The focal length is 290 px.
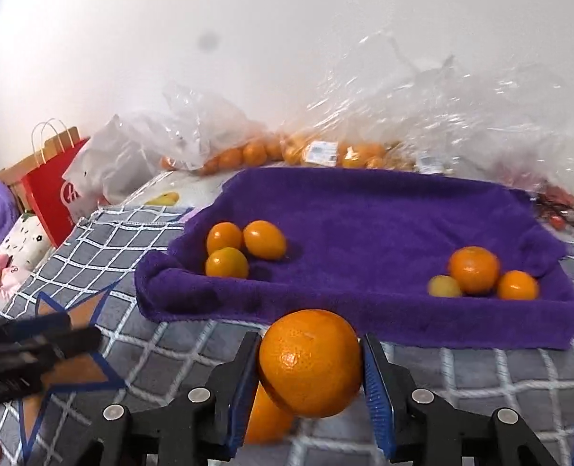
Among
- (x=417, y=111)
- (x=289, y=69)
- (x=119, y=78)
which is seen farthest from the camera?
(x=119, y=78)

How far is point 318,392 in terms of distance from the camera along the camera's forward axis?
84mm

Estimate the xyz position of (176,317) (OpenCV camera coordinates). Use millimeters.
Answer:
(-87, 63, 208)

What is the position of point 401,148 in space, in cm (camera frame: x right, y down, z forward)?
(15.5, -12.1, 37.2)

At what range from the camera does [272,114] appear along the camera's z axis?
512 millimetres

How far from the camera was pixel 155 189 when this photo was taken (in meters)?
0.457

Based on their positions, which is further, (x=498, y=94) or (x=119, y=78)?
(x=119, y=78)

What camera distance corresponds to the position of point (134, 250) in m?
0.304

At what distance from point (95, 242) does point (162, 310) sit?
20.7cm

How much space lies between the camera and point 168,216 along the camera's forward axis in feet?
1.196

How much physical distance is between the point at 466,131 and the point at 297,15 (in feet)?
1.106

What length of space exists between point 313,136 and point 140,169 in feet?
1.259

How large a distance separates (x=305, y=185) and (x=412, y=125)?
18.9 centimetres

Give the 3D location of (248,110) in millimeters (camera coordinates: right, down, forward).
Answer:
(-77, -236, 527)

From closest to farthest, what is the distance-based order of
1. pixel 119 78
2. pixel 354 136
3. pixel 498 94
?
pixel 498 94
pixel 354 136
pixel 119 78

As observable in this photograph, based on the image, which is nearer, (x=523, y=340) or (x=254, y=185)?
(x=523, y=340)

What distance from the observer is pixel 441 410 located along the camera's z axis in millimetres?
60

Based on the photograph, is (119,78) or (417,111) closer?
(417,111)

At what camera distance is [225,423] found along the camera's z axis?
0.064 m

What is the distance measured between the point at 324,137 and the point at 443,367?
367 millimetres

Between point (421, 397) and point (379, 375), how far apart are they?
16 mm

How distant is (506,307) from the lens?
5.61 inches

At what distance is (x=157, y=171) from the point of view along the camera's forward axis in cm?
61.7
